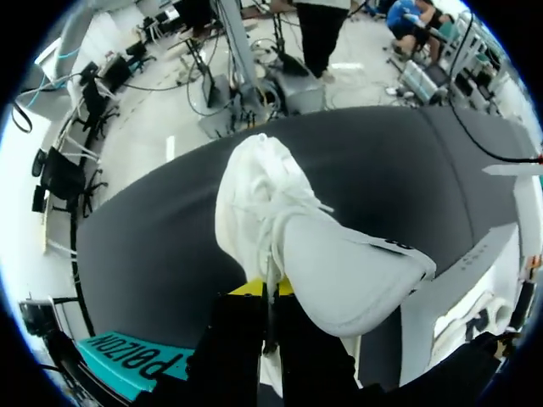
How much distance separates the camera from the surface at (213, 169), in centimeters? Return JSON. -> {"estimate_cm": 30.8}
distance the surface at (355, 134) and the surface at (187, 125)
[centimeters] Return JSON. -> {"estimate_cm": 150.5}
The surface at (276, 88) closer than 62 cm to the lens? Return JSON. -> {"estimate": false}
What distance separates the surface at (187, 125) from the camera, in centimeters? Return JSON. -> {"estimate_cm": 132.9}
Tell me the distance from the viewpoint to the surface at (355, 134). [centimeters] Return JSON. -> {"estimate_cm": 28.2}
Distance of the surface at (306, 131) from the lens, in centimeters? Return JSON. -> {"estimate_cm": 29.6}
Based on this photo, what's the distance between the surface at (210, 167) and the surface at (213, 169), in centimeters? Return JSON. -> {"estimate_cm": 0.7}
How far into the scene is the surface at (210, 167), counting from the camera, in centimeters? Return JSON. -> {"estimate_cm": 31.0}
